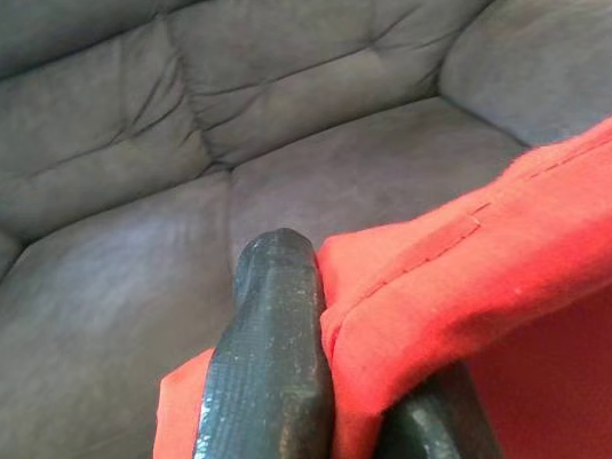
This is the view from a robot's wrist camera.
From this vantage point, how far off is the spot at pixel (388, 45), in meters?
The camera is 0.869 m from the spot at pixel (388, 45).
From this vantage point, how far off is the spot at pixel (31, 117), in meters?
The camera is 0.860 m from the spot at pixel (31, 117).
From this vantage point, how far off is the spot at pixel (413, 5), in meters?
The camera is 0.850 m from the spot at pixel (413, 5).
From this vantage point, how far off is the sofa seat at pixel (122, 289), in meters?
The camera is 0.656 m from the sofa seat at pixel (122, 289).
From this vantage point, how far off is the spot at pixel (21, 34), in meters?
The camera is 0.815 m from the spot at pixel (21, 34).
